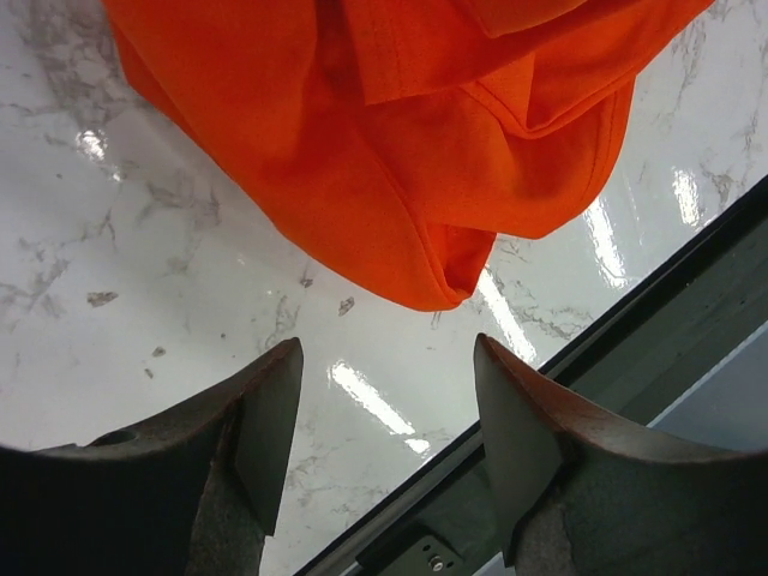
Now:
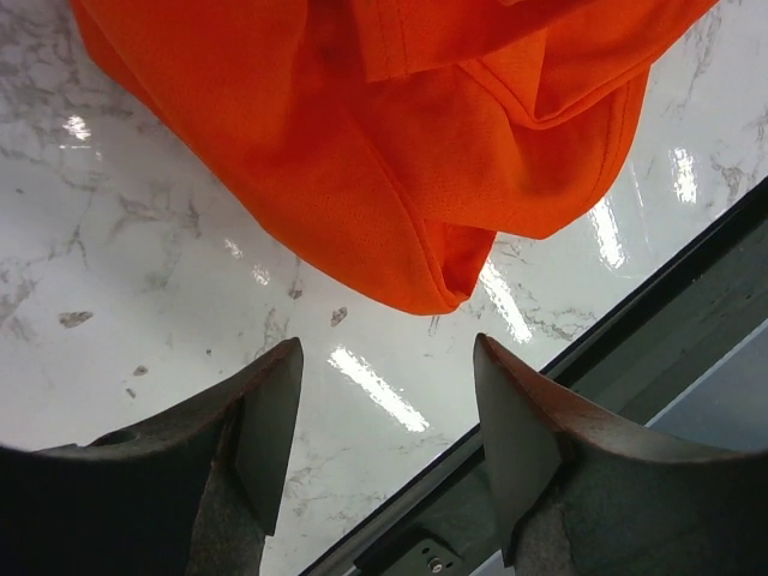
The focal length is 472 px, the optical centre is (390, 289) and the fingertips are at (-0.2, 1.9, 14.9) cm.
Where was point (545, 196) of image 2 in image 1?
[539, 199]
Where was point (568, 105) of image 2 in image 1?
[558, 115]
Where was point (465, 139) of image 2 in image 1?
[462, 149]
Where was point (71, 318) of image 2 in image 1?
[98, 298]
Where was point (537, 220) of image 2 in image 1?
[532, 221]
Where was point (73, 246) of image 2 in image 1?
[104, 229]
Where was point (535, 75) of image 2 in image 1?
[526, 88]
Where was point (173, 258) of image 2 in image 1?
[194, 244]
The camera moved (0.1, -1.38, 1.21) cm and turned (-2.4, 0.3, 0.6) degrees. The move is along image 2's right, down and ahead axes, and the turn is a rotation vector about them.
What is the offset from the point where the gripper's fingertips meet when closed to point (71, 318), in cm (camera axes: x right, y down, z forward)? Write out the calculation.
Same point in image 1: (98, 298)
Lens distortion: small
Without the rotation = (98, 298) rotated by (2.4, -0.3, -0.6) degrees = (95, 281)
Disparity in y = 281 - 318 = -37 px
Pixels from centre = 281 - 289 = -8 px
Depth = (focal length * move down - pixels from centre * move ahead) / disparity = (472 * (-1.38) - (-8) * 1.21) / (-37) = (-651.36 - (-9.68)) / (-37) = -641.68 / (-37) = 17.3 cm
Right of the camera: about -11.9 cm
Down from the camera: about 1.1 cm
Offset = (right, down, depth) - fingertips = (-11.9, 1.1, 17.3) - (-0.2, 1.9, 14.9) = (-11.7, -0.8, 2.4) cm
Would closing now pinch that exact spot? no
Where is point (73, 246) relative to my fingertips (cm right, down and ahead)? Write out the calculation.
Same point in image 1: (104, 229)
Lens distortion: small
Without the rotation = (104, 229) rotated by (2.4, -0.3, -0.6) degrees = (98, 212)
Disparity in y = 212 - 246 = -34 px
Pixels from centre = 212 - 289 = -77 px
Depth = (focal length * move down - pixels from centre * move ahead) / disparity = (472 * (-1.38) - (-77) * 1.21) / (-34) = (-651.36 - (-93.17)) / (-34) = -558.19 / (-34) = 16.4 cm
Right of the camera: about -11.2 cm
Down from the camera: about -1.5 cm
Offset = (right, down, depth) - fingertips = (-11.2, -1.5, 16.4) - (-0.2, 1.9, 14.9) = (-11.0, -3.4, 1.5) cm
Would closing now pinch that exact spot? no
